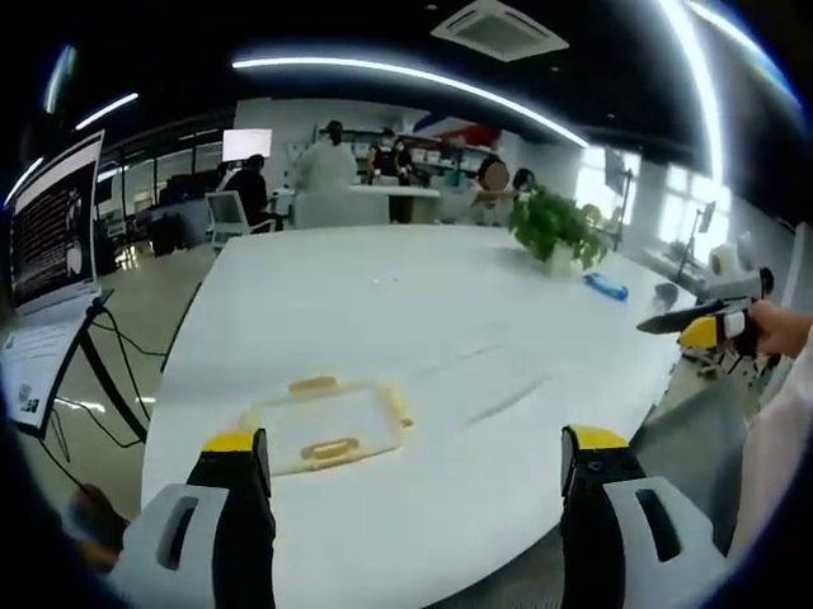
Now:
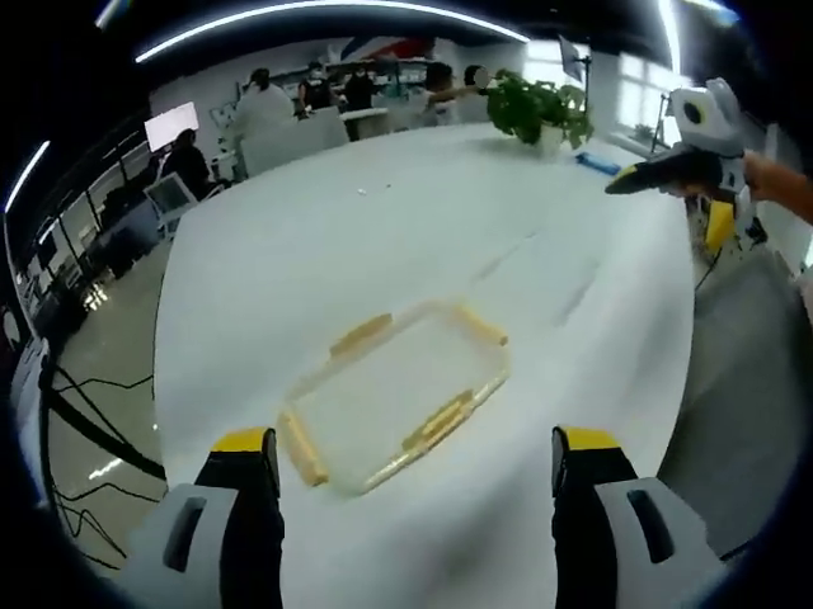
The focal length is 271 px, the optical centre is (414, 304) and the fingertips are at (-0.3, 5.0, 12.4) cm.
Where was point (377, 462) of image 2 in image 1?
[287, 461]
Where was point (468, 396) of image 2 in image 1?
[354, 443]
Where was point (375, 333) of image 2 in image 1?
[322, 387]
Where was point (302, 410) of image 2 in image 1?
[258, 417]
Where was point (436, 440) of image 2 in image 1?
[325, 465]
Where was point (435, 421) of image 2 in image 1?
[323, 448]
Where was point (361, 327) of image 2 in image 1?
[311, 380]
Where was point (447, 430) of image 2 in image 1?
[335, 462]
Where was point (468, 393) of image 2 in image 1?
[354, 441]
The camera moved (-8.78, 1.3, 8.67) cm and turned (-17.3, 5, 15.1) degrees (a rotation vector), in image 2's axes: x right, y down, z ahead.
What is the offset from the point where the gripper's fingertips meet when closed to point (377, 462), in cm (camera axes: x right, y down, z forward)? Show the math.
In image 1: (287, 461)
Lens distortion: too large to triangulate
Depth ≈ 16.6 cm
Right of the camera ≈ -2.6 cm
Down from the camera ≈ 11.2 cm
From the fingertips = (right, down, depth) - fingertips = (-2.6, 11.2, 16.6) - (-0.3, 5.0, 12.4) = (-2.3, 6.2, 4.2) cm
Would closing now pinch that exact spot? no
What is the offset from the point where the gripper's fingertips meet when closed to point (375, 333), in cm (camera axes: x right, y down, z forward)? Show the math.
In image 1: (322, 387)
Lens distortion: too large to triangulate
Depth ≈ 22.8 cm
Right of the camera = (x - centre x) · depth / focal length = (375 - 414) · 22.8 / 271 = -3.3 cm
Down from the camera = (y - centre y) · depth / focal length = (333 - 304) · 22.8 / 271 = 2.4 cm
From the fingertips = (right, down, depth) - fingertips = (-3.3, 2.4, 22.8) - (-0.3, 5.0, 12.4) = (-3.0, -2.6, 10.4) cm
Would closing now pinch that exact spot? no
